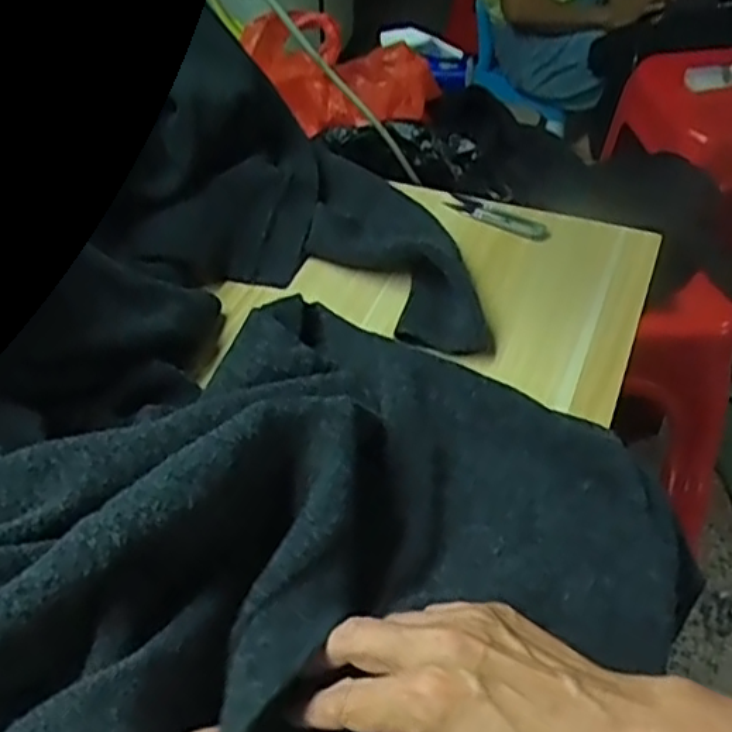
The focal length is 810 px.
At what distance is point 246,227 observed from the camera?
68.0 centimetres

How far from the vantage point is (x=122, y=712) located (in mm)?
339

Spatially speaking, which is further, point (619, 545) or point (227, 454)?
point (619, 545)

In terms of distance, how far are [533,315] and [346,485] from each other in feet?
1.08

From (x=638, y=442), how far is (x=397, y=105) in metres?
0.73

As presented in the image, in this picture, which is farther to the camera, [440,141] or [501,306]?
[440,141]

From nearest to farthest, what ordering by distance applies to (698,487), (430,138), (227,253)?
(227,253) → (430,138) → (698,487)

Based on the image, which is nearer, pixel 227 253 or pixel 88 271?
pixel 88 271

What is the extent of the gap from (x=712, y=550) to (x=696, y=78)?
77.6cm

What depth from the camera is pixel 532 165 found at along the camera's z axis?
110.2 cm

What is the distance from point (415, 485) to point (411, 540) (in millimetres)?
37

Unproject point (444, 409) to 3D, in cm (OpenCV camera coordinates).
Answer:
(5.3, 2.9, 53.7)

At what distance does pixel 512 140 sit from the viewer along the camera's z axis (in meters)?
1.09

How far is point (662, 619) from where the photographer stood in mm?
419

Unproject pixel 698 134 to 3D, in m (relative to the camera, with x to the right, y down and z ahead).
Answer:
(0.540, -0.375, 1.309)

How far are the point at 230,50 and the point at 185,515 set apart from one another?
470 millimetres

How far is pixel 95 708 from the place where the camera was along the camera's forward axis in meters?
0.34

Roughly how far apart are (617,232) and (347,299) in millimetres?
249

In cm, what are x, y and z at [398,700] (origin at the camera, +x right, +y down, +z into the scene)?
(1.4, 14.3, 34.3)

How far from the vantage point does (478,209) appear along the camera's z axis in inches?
29.29

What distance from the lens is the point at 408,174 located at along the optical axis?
0.89m

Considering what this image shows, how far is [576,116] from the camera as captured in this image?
1904mm

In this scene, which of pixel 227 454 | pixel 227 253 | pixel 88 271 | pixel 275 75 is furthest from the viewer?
pixel 275 75
